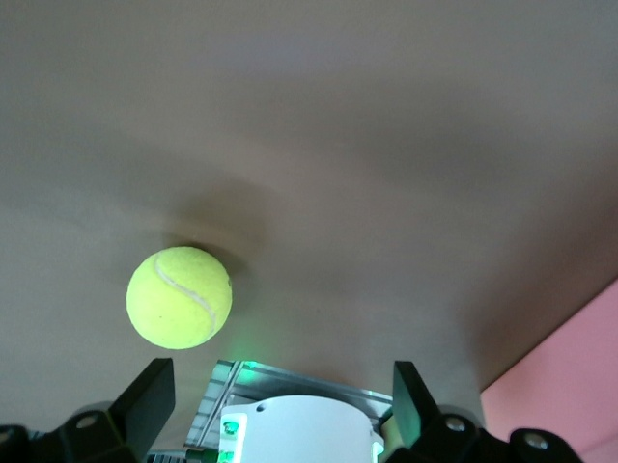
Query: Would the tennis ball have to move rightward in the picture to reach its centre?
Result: yes
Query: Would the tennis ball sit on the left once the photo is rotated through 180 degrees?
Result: no
